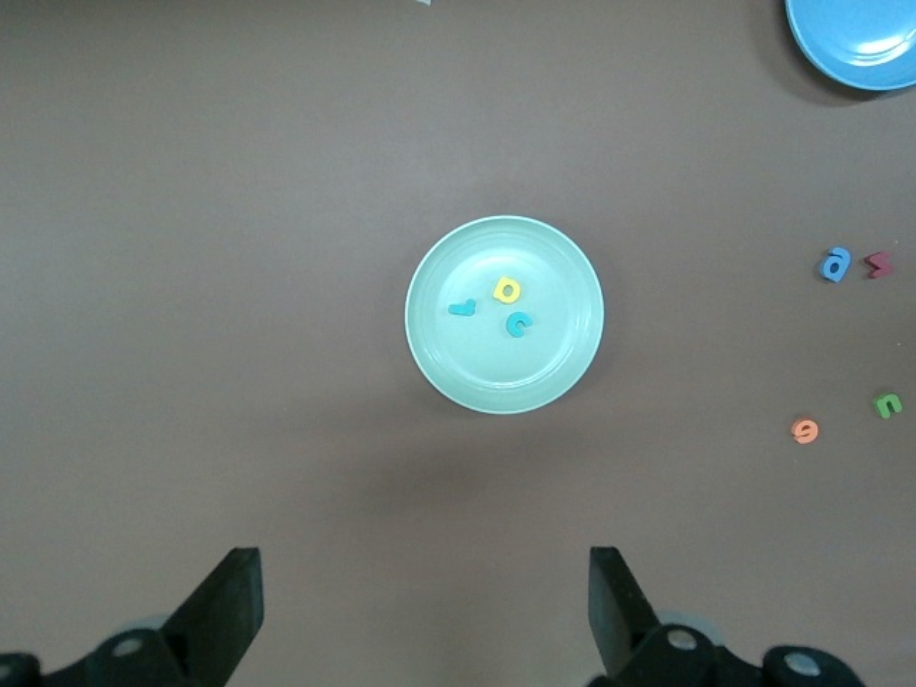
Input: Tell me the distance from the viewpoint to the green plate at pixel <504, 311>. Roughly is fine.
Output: It's 568mm away.
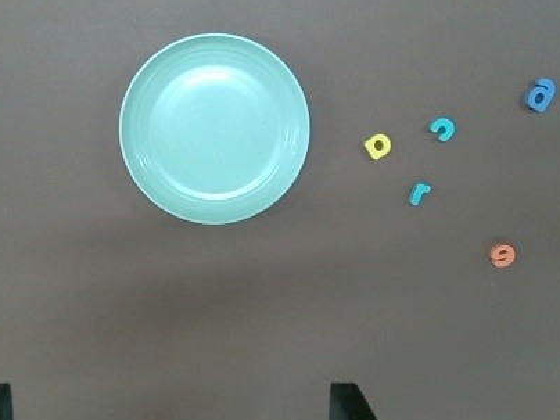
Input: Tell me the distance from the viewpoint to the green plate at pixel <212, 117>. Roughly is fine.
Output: It's 572mm away.
